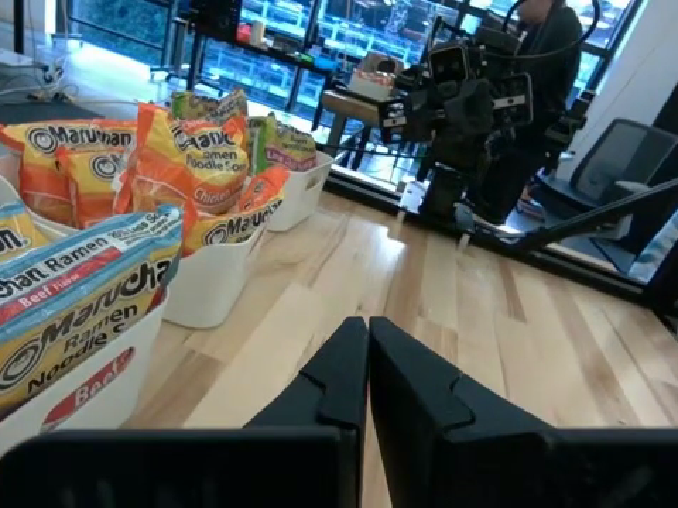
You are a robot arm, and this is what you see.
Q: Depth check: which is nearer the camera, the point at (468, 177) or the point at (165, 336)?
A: point at (165, 336)
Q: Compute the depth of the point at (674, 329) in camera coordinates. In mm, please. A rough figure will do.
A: 671
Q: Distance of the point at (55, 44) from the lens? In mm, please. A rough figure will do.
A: 3787
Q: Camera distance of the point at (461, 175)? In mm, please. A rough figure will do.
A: 722
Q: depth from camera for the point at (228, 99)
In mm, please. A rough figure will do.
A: 587
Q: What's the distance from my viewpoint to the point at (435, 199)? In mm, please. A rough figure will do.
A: 743
